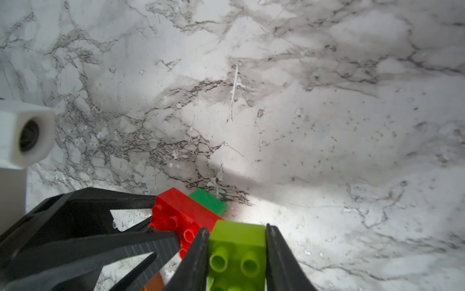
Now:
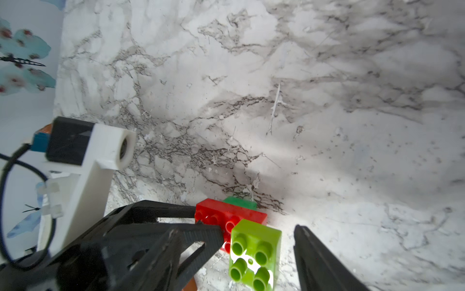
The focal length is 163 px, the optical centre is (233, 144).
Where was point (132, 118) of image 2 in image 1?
[81, 115]
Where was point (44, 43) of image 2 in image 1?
out of view
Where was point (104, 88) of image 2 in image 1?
[45, 82]
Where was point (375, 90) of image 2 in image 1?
[333, 65]
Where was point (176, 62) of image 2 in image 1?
[124, 46]
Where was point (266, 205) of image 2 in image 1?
[231, 198]
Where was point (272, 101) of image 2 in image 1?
[231, 84]
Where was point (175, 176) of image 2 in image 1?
[134, 176]
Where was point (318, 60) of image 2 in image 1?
[275, 36]
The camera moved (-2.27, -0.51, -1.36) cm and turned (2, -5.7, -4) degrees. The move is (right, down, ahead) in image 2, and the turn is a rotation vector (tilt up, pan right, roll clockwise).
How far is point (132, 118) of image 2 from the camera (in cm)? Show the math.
In image 1: (81, 115)
Lens distortion: small
With the camera's turn undone = (81, 115) rotated by (-2, 5.7, 4) degrees = (112, 114)
Shift in x = 112 - 132 = -20 px
Pixels from centre = 112 - 233 = -121 px
Depth = (focal length * move right - pixels from centre * move ahead) / shift = (163 * (-2.27) - (-121) * (-1.36)) / (-20) = (-370.01 - 164.56) / (-20) = -534.57 / (-20) = 26.7 cm
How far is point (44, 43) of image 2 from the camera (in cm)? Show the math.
In image 1: out of view, so can't triangulate
Depth by eye: about 40.2 cm
